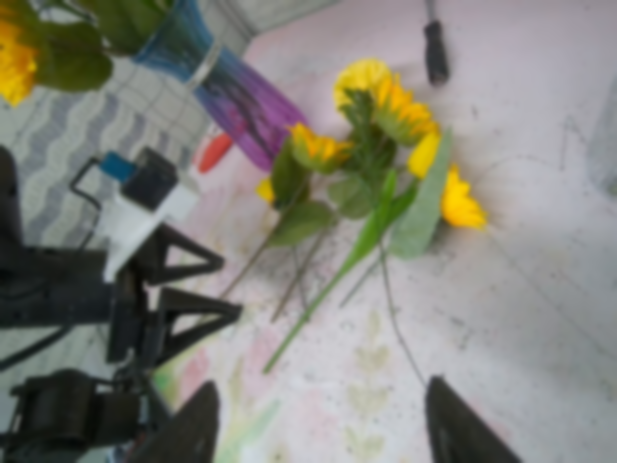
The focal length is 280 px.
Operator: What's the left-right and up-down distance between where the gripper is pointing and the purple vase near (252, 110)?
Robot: That's 0.089 m left and 0.064 m up.
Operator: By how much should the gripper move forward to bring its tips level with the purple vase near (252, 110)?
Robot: Estimated 0.328 m.
